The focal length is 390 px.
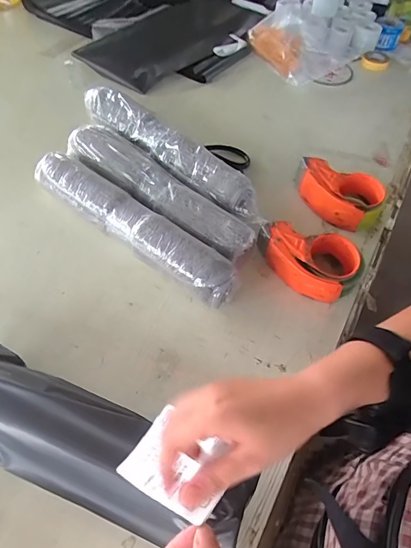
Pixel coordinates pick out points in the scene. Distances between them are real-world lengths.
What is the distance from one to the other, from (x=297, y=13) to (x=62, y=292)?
3.184ft

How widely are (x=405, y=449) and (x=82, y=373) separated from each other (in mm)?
394

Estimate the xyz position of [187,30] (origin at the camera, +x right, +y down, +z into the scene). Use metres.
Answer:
(-0.049, -0.650, 1.035)

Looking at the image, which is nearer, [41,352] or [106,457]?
[106,457]

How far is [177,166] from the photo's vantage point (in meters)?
0.689

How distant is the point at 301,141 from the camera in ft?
2.801

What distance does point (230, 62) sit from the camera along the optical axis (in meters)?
1.029

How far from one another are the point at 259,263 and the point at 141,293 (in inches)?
7.67

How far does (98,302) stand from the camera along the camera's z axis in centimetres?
58.4

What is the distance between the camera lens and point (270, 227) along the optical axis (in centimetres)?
61.2

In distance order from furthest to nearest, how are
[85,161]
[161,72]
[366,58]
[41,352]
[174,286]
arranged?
[366,58] → [161,72] → [85,161] → [174,286] → [41,352]

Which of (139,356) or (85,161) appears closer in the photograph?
(139,356)

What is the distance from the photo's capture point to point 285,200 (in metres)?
0.777

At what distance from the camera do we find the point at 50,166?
0.656 m

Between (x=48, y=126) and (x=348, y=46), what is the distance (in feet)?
2.634

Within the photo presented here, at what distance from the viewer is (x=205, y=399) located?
11.59 inches

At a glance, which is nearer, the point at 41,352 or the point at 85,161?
the point at 41,352

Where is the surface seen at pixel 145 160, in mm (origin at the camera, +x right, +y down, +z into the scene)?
(-103, -197, 672)

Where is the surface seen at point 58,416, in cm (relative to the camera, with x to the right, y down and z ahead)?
(-15.8, 15.4, 41.8)

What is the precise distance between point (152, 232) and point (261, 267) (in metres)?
0.184

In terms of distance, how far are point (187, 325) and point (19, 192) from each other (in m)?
0.389

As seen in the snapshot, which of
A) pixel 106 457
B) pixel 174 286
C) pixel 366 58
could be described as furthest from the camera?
pixel 366 58

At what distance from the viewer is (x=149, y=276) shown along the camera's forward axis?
0.608m
